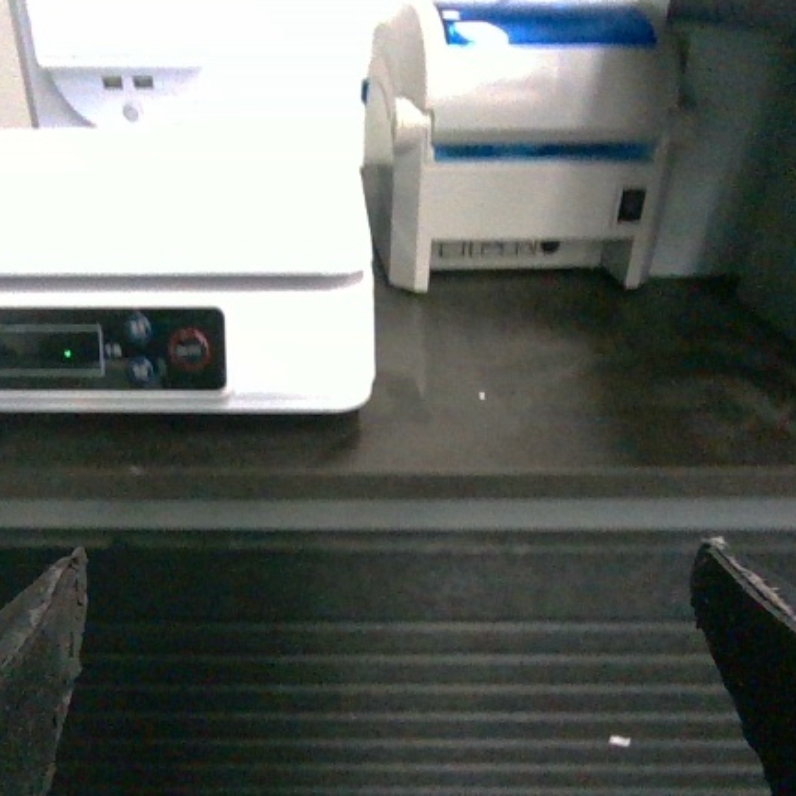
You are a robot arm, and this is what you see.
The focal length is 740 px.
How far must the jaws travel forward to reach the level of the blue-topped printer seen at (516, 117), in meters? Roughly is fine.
0.38
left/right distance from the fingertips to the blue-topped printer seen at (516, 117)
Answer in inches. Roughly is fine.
4 right
